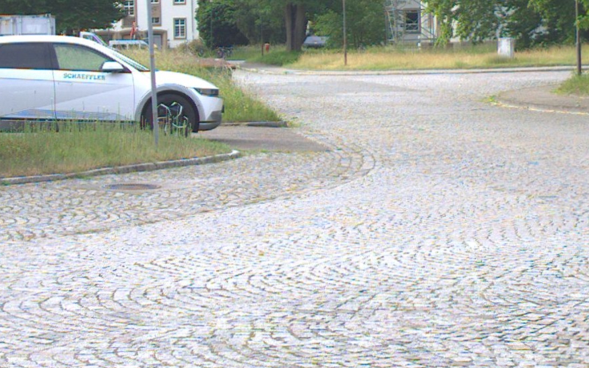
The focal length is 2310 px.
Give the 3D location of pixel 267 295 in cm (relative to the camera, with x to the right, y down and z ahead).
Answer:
(-16, 66, 1375)

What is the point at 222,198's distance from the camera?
79.6 ft

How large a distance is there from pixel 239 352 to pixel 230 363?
0.35 m

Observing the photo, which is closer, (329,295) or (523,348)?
(523,348)

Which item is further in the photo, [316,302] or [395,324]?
[316,302]

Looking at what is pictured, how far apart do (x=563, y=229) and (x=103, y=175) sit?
9.85m

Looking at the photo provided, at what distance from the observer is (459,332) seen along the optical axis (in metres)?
12.2

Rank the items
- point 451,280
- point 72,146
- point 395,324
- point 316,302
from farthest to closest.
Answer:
point 72,146 → point 451,280 → point 316,302 → point 395,324

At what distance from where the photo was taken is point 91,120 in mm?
33825

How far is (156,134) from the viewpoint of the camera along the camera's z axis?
2913 cm

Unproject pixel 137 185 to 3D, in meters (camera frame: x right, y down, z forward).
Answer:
(-1.76, 0.01, 26.03)

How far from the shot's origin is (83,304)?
44.2 ft

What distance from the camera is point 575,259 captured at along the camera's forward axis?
15601mm

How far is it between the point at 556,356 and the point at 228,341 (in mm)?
1669

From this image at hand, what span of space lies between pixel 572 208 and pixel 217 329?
26.9 feet

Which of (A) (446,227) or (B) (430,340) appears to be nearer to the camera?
(B) (430,340)

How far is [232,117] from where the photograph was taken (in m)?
34.2

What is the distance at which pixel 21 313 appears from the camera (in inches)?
518

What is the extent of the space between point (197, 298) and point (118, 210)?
917 centimetres

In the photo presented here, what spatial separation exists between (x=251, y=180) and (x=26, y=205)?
3.67 meters

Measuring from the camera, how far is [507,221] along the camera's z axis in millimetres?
18797

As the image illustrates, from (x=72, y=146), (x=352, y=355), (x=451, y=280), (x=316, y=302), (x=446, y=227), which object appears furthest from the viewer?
(x=72, y=146)

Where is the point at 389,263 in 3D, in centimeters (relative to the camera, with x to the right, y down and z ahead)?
(64, 53, 1546)
